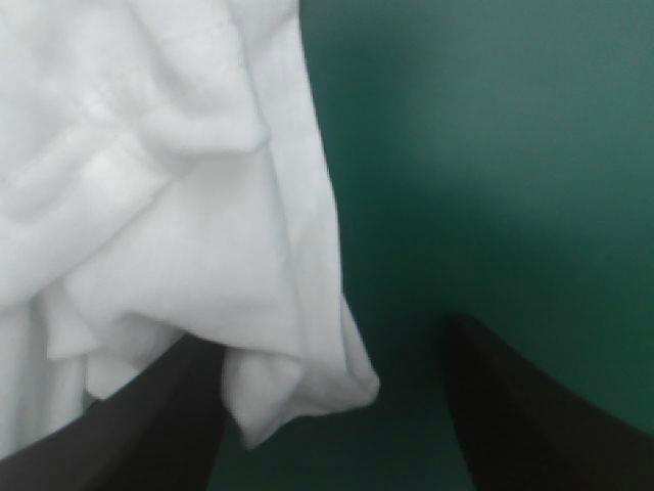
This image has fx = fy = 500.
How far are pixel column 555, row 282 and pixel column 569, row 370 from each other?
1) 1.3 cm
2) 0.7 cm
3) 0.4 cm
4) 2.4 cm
4)
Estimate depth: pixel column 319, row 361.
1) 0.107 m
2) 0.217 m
1)
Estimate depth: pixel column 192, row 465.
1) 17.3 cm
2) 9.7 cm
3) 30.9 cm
2)
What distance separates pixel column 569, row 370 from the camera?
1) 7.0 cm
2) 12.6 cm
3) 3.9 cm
2)
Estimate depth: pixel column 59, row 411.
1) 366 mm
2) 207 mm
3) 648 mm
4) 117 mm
4)
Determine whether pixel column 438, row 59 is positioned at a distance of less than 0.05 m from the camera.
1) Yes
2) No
2)
